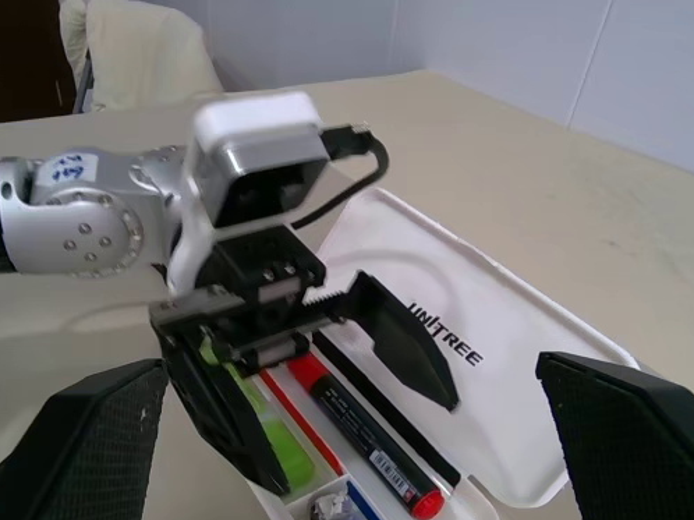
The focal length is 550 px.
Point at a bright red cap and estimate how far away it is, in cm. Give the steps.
Position in the image: (431, 505)
Edge pixels: (415, 519), (441, 493)
Apparent span = √((441 − 415)² + (519 − 493)²) = 37 px
Actual span ≈ 1.6 cm
Depth = focal length × actual span / apparent span = 550 × 1.6 / 37 = 23.8 cm
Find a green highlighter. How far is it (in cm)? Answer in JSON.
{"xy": [297, 466], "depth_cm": 25.8}
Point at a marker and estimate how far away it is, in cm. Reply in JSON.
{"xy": [403, 474], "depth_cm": 25.5}
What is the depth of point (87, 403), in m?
0.07
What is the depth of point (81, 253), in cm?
25.4
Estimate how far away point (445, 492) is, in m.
0.26
